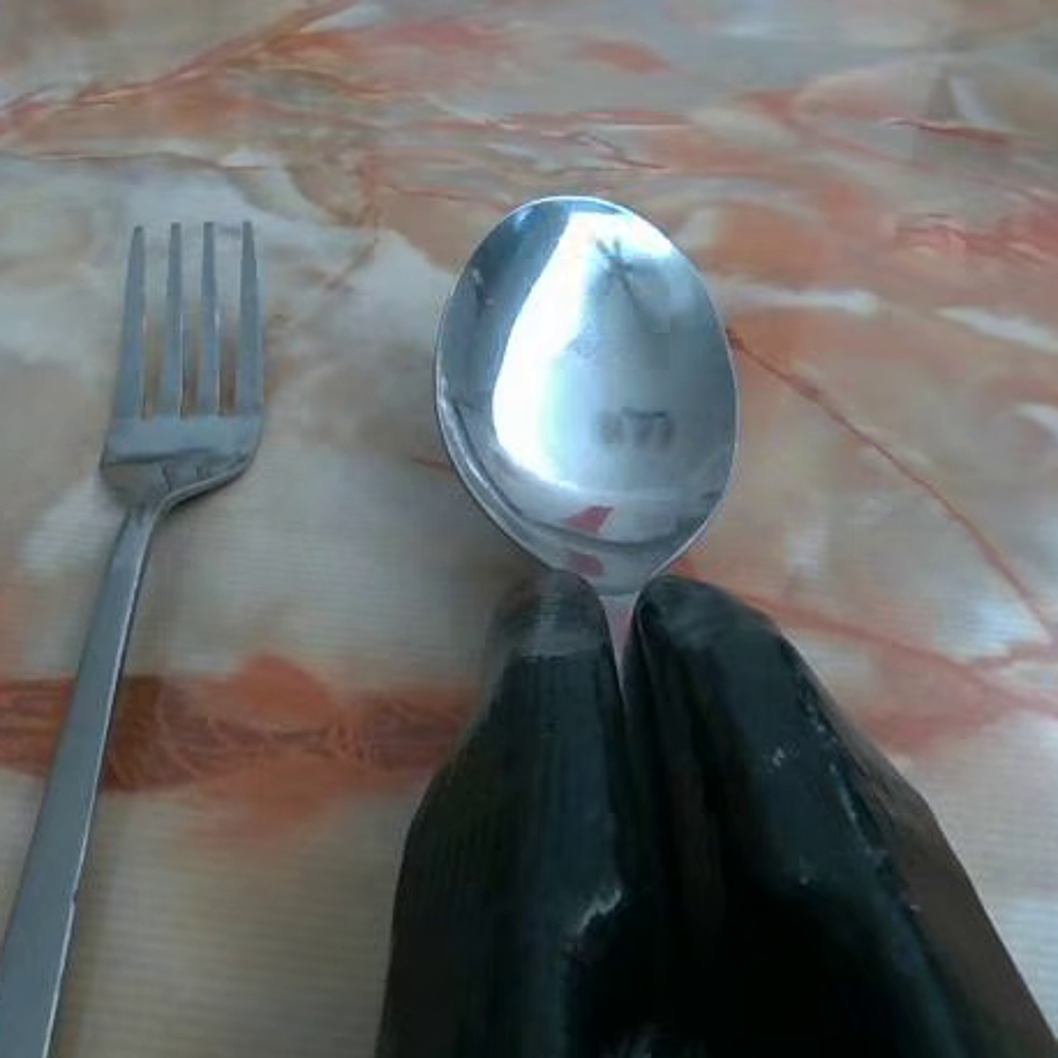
Is the spoon located at x=590, y=382's width bigger than 0.9 inches?
Answer:
yep
Report the depth value at the fork located at x=181, y=426. Answer in a sentence.
Answer:
The fork located at x=181, y=426 lies at roughly 5.6 inches from the camera.
What's the spatial distance between the fork located at x=181, y=426 and the spoon located at x=590, y=382? Answer in a sentence.
Answer:
The spoon located at x=590, y=382 lies at a distance from the fork located at x=181, y=426 of about 2.5 inches.
